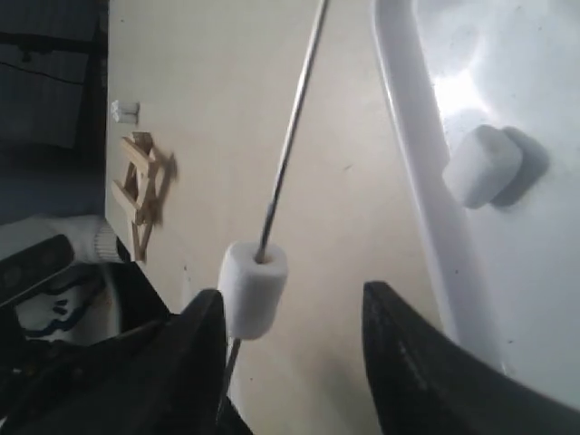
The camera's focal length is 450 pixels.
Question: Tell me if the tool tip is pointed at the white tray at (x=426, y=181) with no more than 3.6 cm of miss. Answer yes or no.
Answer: no

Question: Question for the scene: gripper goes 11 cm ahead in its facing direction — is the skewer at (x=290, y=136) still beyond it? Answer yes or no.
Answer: yes

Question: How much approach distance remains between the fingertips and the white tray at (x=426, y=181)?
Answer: 0.085 m ahead.

